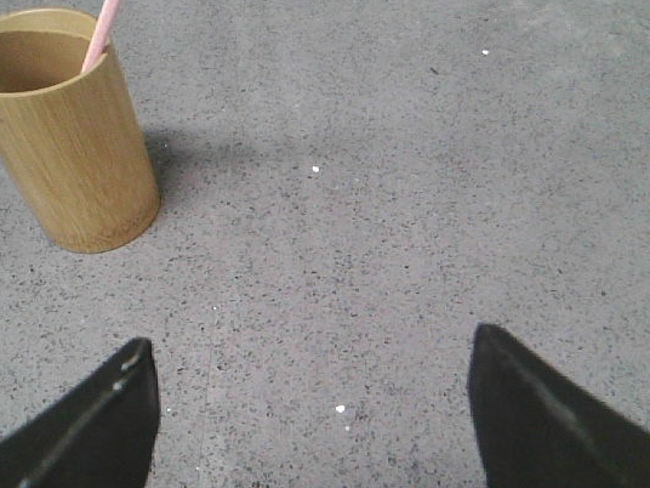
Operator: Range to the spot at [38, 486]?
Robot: Roughly 6.8 cm.
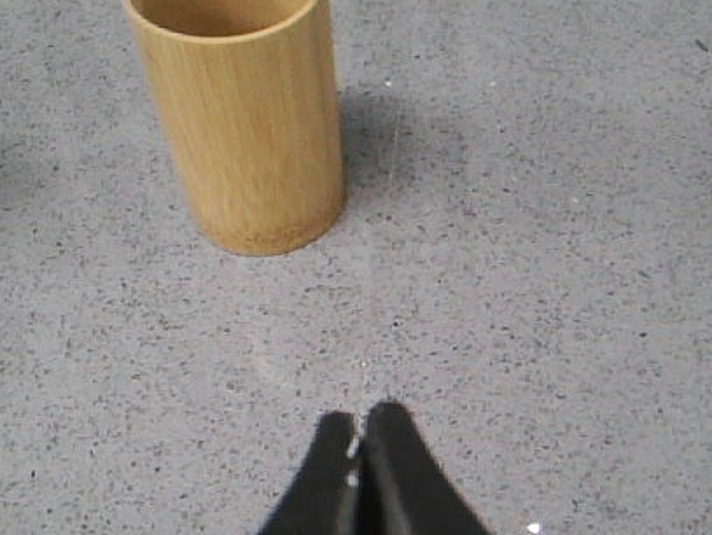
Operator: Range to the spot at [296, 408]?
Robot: Roughly 36.4 cm.
